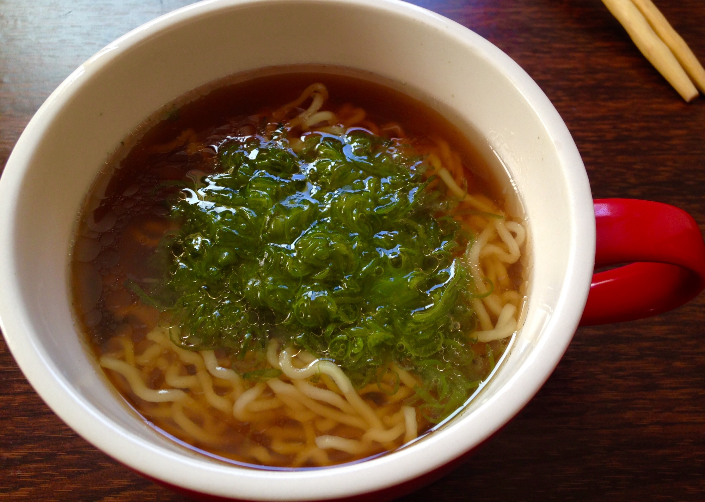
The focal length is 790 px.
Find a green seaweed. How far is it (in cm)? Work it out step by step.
Pixel: (328, 261)
Edges: (175, 201), (474, 323)
Apparent size = sqrt((474 - 175)^2 + (323 - 201)^2) = 323 px
Actual size: about 7.3 cm
Distance from the camera = focal length * actual size / apparent size = 790 * 7.3 / 323 = 17.9 cm
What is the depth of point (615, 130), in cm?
22.2
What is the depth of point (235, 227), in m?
0.181
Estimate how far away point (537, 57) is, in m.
0.234
